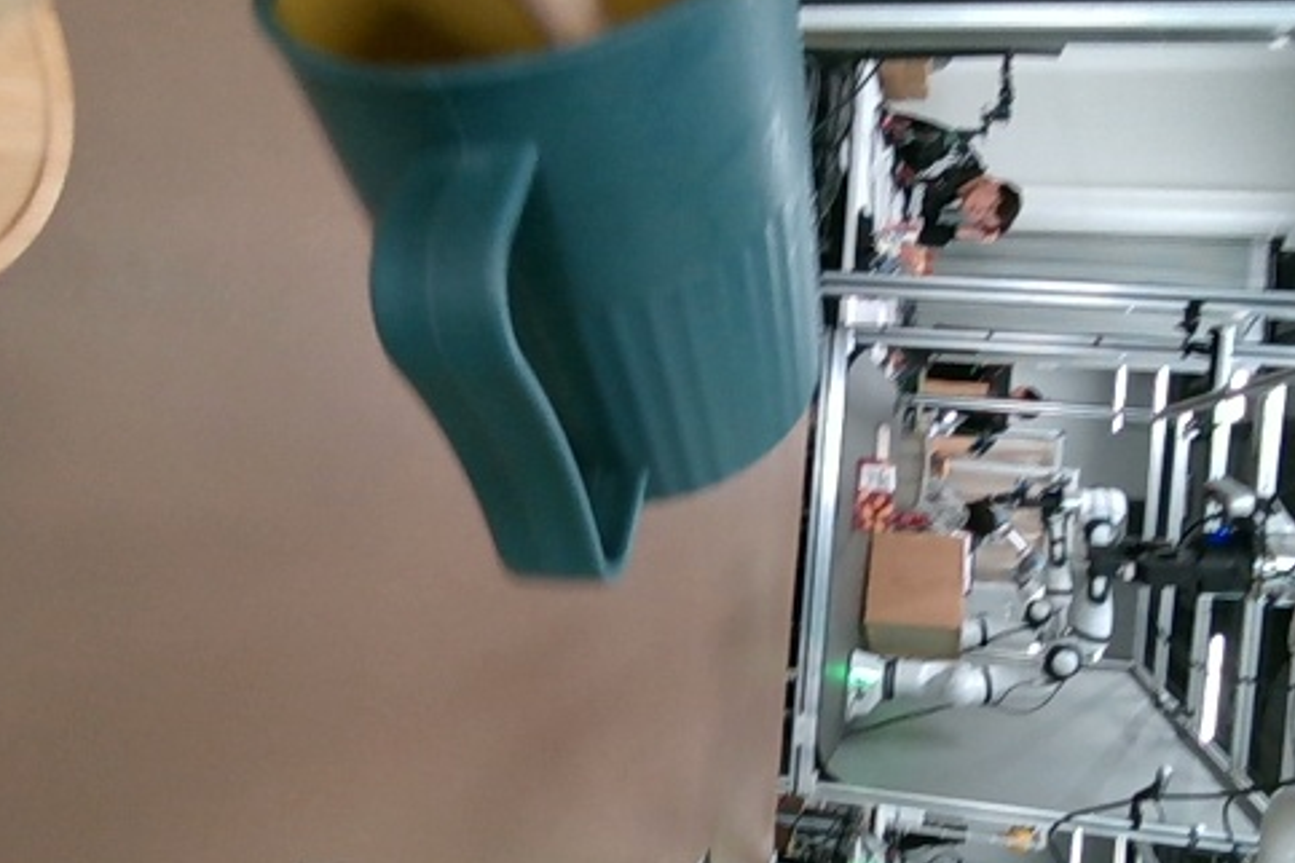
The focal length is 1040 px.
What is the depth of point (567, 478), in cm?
16.1
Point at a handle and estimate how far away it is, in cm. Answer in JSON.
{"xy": [561, 521], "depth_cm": 16.8}
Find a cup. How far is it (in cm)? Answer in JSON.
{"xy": [591, 207], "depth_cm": 15.2}
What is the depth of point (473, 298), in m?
0.136
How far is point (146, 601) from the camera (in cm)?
41.3
